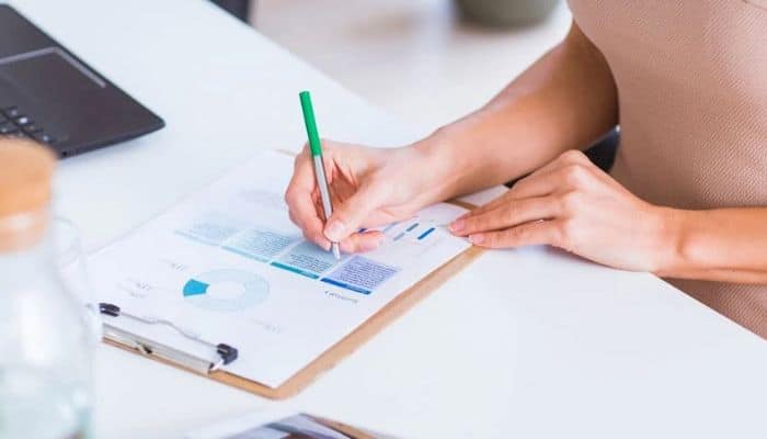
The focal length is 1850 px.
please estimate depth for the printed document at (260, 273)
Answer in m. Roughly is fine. 1.5m.
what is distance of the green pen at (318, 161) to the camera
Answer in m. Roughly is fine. 1.5m.
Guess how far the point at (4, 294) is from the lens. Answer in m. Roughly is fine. 1.1m.
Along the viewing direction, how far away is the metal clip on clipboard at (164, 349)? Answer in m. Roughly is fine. 1.4m.
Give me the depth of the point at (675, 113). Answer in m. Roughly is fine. 1.7m.
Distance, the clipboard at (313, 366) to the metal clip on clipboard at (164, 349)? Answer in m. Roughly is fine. 0.1m.
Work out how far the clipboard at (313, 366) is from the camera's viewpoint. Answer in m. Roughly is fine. 1.4m.
